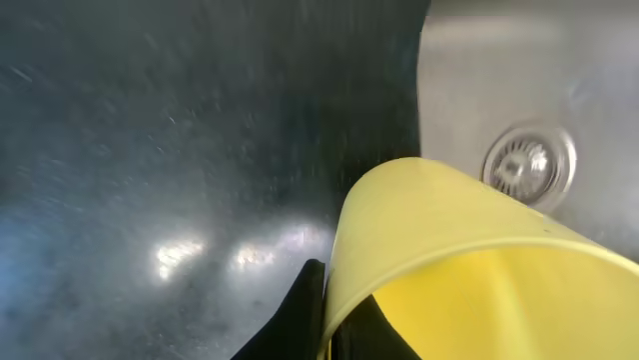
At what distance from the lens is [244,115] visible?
0.499 ft

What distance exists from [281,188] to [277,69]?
0.057 meters

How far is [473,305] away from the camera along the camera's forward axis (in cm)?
13.5

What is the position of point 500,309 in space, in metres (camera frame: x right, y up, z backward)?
(0.075, -0.051, -0.128)

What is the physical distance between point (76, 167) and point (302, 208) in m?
0.106

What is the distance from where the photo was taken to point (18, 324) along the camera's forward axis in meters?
0.155

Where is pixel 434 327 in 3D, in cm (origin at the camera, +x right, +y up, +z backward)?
(5.0, -6.1, -13.3)

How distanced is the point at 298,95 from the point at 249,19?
3.9 centimetres

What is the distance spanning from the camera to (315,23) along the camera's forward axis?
0.490 ft

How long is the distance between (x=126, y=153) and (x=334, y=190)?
0.328 ft

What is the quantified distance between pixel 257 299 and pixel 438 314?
88 mm

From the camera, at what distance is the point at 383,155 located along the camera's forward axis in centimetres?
16.4

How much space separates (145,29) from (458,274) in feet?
0.569

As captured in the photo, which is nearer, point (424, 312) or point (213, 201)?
point (424, 312)

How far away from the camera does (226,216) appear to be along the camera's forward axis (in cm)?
16.0

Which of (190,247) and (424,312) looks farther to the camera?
(190,247)

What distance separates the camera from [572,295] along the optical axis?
0.108m

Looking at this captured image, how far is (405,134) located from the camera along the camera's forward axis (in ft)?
0.539

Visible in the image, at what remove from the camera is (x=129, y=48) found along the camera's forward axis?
5.48 inches

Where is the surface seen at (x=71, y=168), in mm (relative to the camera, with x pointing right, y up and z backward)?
(-110, 6, -145)
